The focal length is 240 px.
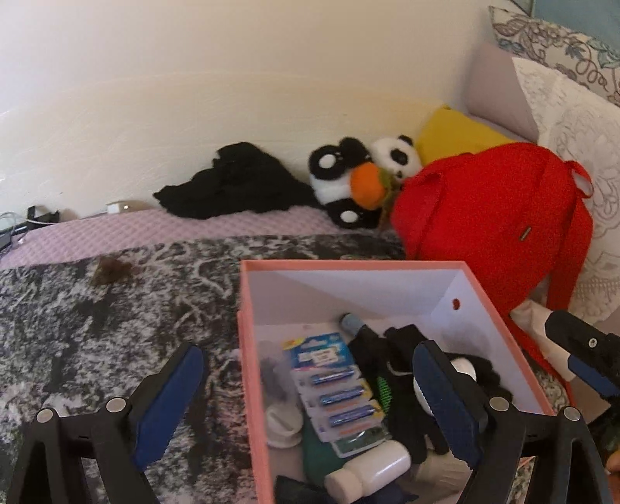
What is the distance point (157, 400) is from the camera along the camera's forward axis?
0.204 feet

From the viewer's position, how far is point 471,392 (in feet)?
0.189

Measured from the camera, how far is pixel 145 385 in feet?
0.218

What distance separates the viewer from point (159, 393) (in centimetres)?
6.5

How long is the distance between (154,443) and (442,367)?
10.0cm

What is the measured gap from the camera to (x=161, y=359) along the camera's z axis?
0.256 metres

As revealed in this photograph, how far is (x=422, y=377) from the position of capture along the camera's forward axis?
3.20 inches

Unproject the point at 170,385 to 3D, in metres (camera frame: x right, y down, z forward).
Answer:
(-0.047, 0.045, 0.071)

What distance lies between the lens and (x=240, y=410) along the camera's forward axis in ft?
0.768

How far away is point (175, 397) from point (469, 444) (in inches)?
3.83

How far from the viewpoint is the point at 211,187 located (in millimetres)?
442

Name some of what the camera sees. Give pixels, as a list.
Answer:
- pink cardboard box [248, 349]

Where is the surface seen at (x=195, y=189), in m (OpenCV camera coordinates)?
(-0.209, -0.131, 0.441)
